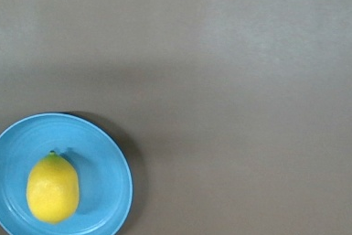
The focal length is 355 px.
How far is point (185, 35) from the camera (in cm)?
45.7
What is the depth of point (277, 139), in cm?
48.0
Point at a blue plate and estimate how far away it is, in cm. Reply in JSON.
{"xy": [105, 166], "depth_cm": 48.1}
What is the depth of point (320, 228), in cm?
50.3
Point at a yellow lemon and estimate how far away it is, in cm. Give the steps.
Location: (53, 187)
Edge pixels: (53, 151), (53, 223)
Apparent size = 223 - 151 = 72 px
True size ≈ 9.1 cm
Distance from the camera = focal length · true size / apparent size = 355 · 9.1 / 72 = 44.9 cm
